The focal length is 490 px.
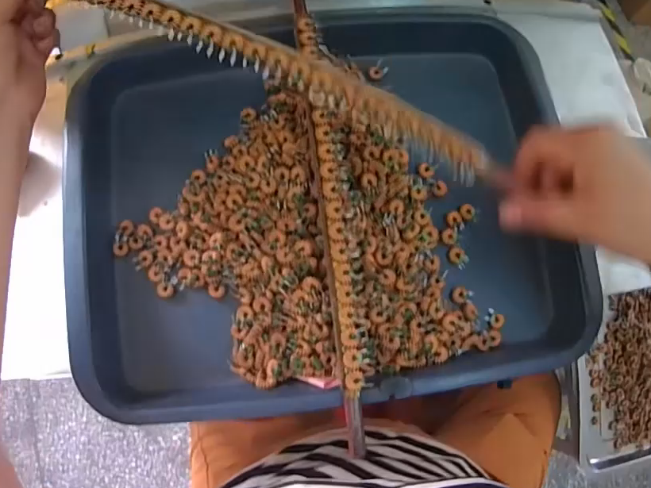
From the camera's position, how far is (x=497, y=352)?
0.339 metres

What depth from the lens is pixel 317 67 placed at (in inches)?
10.37

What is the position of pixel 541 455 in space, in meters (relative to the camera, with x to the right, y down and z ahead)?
(0.292, 0.270, 0.553)

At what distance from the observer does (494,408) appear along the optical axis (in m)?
0.607

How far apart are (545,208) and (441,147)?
7.0 centimetres

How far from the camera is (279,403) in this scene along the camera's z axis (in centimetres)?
30.6

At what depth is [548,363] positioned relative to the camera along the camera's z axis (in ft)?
1.040

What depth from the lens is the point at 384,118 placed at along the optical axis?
0.263 m

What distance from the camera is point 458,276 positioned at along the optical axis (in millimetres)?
358

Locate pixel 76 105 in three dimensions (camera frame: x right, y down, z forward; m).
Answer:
(-0.193, -0.115, 0.338)

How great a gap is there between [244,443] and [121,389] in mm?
219

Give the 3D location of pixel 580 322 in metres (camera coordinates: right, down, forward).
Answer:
(0.192, 0.053, 0.326)

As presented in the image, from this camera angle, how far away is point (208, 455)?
50.1cm

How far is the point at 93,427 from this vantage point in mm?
1088
